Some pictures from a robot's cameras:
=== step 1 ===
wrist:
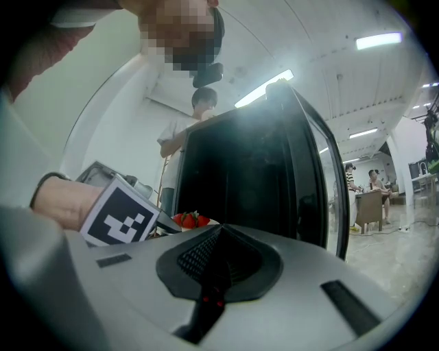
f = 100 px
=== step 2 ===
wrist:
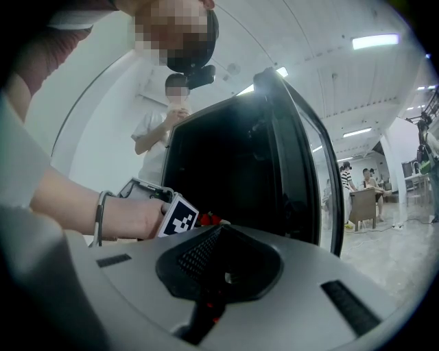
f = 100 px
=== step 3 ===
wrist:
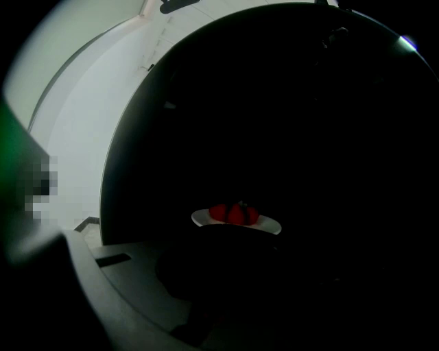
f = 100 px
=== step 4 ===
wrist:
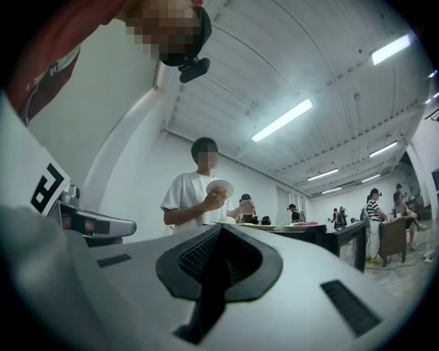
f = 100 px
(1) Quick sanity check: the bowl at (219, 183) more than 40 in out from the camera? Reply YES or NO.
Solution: NO
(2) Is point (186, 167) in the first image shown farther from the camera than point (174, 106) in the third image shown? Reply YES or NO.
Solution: YES
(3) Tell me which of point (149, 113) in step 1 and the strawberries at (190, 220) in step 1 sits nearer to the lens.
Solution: The strawberries at (190, 220) in step 1
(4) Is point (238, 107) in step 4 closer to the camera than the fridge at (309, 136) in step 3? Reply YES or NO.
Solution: NO
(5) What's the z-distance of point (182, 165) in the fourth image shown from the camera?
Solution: About 82.7 in
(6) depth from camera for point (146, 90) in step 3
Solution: About 4.5 in
